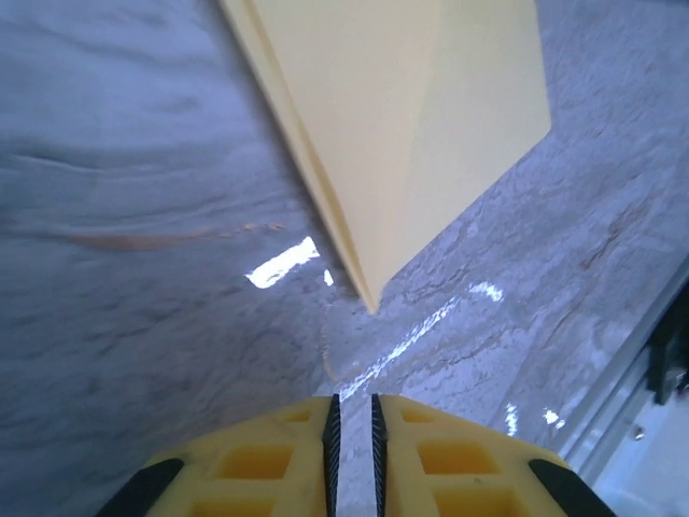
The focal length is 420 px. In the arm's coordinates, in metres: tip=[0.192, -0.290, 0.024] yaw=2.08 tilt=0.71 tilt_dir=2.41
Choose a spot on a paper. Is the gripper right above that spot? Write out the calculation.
Paper: pixel (407, 101)
Going straight down, the gripper lands at: (321, 392)
Offset right in the image ~ 0.025 m
Offset up in the image ~ 0.069 m
Image right, in the arm's axes = (cos(yaw), sin(yaw)) = (cos(2.08), sin(2.08)) = (-0.487, 0.873)
Image up, in the arm's axes = (-sin(yaw), cos(yaw)) = (-0.873, -0.487)
Move = offset right * image right + offset up * image up = 0.025 * (-0.487, 0.873) + 0.069 * (-0.873, -0.487) = (-0.072, -0.012) m
Target = tip + move = (0.192, -0.290) + (-0.072, -0.012) = (0.120, -0.302) m
Length of the move = sqrt((-0.072)**2 + (-0.012)**2) = 0.073 m
Lined up (within 0.02 m)? 0.073 >= 0.02, so no
